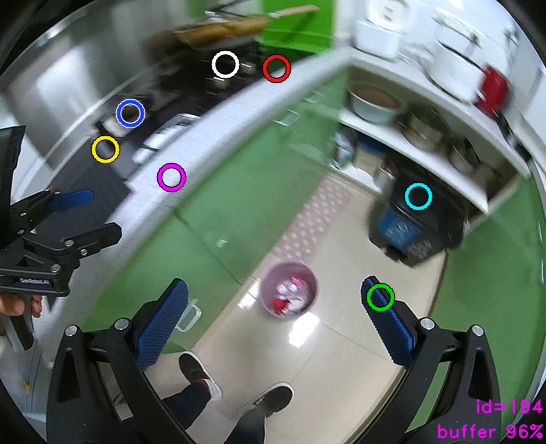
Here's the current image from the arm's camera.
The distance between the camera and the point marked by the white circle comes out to 20.8 inches.
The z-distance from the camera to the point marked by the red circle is 19.2 inches.
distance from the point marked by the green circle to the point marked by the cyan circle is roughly 34.5 inches
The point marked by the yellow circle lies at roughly 14.5 inches from the camera.
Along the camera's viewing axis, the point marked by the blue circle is 15.3 inches out.
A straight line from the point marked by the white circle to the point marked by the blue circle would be 13.5 inches long.
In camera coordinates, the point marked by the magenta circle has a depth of 11.8 inches.
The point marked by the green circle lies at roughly 3.3 inches from the camera.
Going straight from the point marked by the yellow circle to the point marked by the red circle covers 20.0 inches.
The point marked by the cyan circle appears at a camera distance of 28.9 inches.
